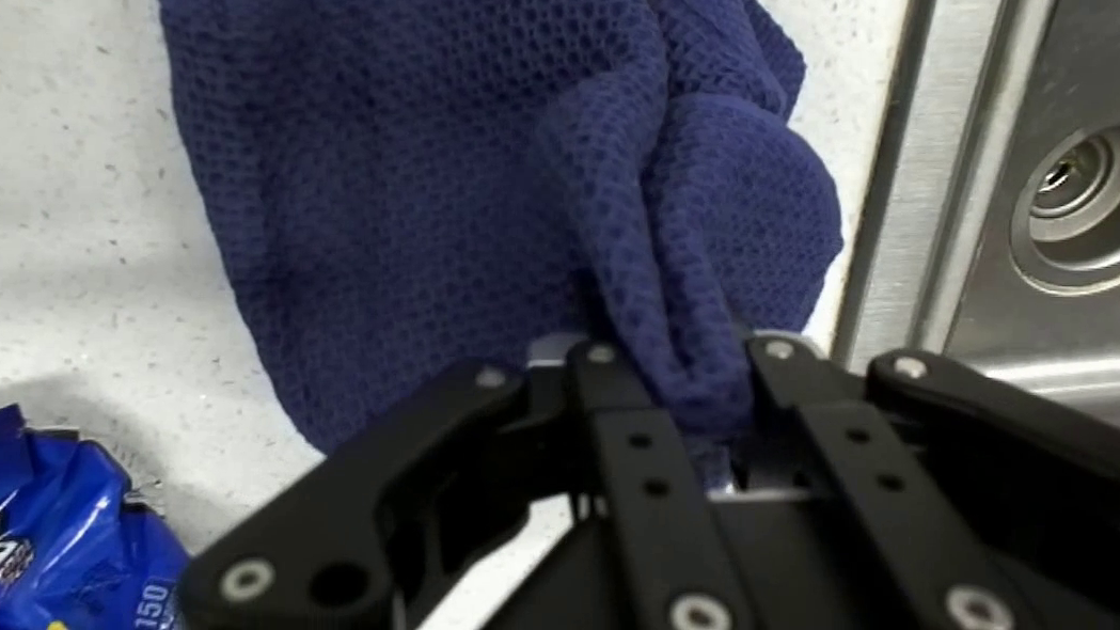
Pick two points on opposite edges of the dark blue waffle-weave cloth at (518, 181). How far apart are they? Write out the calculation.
Real span ≈ 15.1 cm
Opposite edges: (208, 216), (810, 149)
Apparent span = √((810 − 208)² + (216 − 149)²) = 606 px
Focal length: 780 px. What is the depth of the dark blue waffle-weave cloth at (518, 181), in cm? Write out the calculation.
Depth = focal length × real span ÷ apparent span = 780 × 15.1 ÷ 606 = 19.4 cm
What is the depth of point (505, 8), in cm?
18.4
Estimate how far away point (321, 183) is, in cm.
20.5
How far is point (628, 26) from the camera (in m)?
0.18
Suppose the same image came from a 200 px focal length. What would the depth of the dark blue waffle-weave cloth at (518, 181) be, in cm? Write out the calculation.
Depth = focal length × real span ÷ apparent span = 200 × 15.1 ÷ 606 = 5.0 cm
